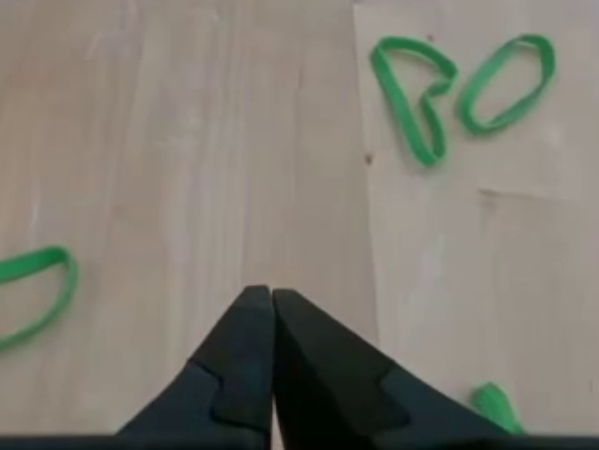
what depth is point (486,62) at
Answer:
Roughly 28.6 cm from the viewpoint.
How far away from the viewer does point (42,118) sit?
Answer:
About 20.4 cm from the camera.
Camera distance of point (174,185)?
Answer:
About 20.5 cm from the camera.
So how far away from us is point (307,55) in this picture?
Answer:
Depth: 25.7 cm.
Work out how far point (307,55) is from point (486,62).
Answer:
I'd say 8.8 cm.
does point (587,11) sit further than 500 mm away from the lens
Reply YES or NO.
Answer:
NO
